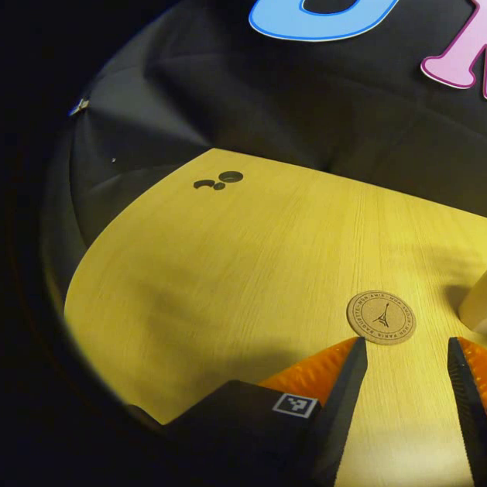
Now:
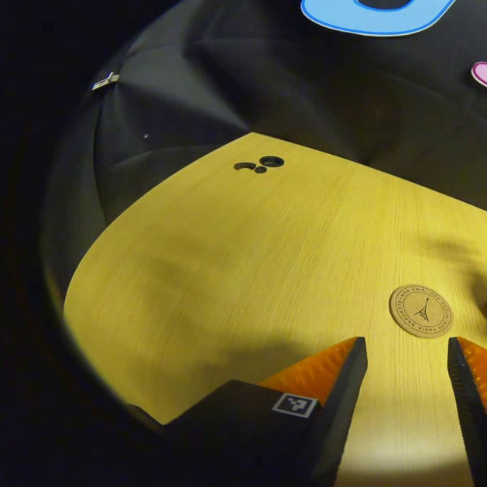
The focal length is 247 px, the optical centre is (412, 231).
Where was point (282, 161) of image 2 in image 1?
[241, 175]
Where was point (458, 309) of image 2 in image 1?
[422, 313]
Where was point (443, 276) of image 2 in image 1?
[405, 280]
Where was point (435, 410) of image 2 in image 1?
[402, 418]
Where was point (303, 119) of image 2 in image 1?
[261, 131]
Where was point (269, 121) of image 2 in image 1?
[228, 136]
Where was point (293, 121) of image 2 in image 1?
[251, 134]
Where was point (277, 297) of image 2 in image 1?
[235, 311]
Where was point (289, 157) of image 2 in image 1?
[248, 171]
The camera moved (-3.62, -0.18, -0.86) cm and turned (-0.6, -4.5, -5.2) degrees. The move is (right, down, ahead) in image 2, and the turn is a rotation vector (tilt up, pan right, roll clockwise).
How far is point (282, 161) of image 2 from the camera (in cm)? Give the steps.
In image 1: (241, 175)
Lens distortion: too large to triangulate
Depth by eye ≈ 45.4 cm
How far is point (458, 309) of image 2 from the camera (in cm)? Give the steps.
In image 1: (422, 313)
Lens distortion: too large to triangulate
Depth by eye ≈ 32.5 cm
